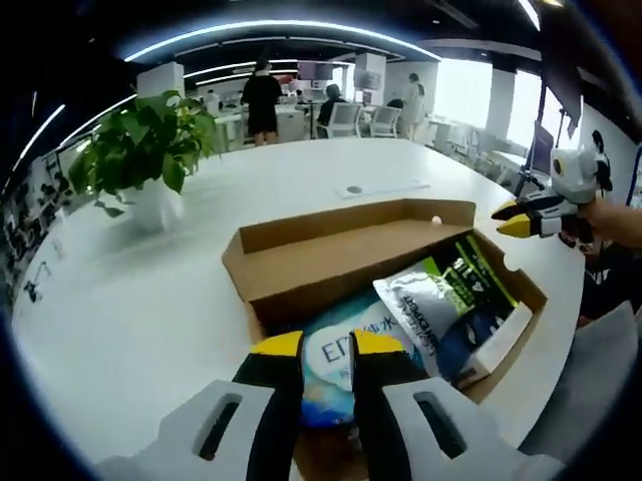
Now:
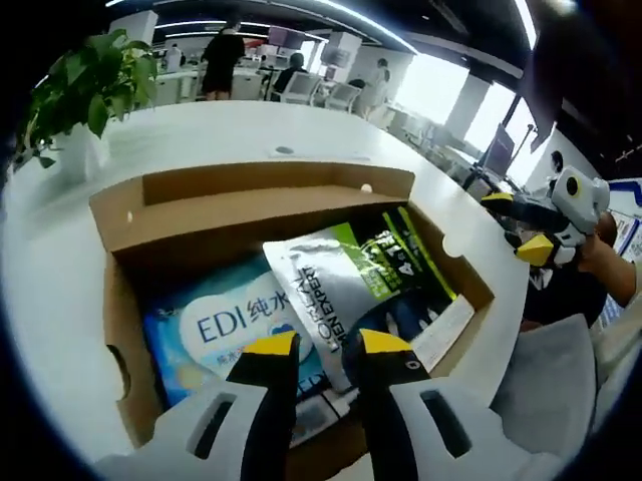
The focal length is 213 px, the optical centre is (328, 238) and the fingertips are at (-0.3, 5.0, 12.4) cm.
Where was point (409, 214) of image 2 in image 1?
[475, 240]
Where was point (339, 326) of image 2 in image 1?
[433, 336]
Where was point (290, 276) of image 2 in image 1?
[395, 304]
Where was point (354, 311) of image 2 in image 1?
[443, 324]
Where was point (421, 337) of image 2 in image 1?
[492, 339]
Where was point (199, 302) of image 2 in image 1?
[322, 331]
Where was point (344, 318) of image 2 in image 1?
[436, 330]
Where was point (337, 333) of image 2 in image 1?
[432, 341]
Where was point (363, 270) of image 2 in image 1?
[446, 292]
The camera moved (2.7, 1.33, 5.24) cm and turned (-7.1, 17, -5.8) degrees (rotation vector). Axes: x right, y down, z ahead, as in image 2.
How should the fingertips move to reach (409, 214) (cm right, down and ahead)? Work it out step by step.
Same point in image 1: (475, 240)
Lens distortion: too large to triangulate
Depth ≈ 23.5 cm
Right of the camera ≈ 9.5 cm
Down from the camera ≈ -2.8 cm
From the fingertips = (right, down, depth) - fingertips = (9.5, -2.8, 23.5) - (-0.3, 5.0, 12.4) = (9.8, -7.8, 11.1) cm
Is that point where the fingertips would close? no
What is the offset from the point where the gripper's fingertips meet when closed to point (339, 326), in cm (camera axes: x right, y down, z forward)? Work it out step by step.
Same point in image 1: (433, 336)
Lens distortion: too large to triangulate
Depth ≈ 13.7 cm
Right of the camera ≈ 0.7 cm
Down from the camera ≈ 6.0 cm
From the fingertips = (right, down, depth) - fingertips = (0.7, 6.0, 13.7) - (-0.3, 5.0, 12.4) = (1.0, 1.0, 1.3) cm
Is that point where the fingertips would close? maybe
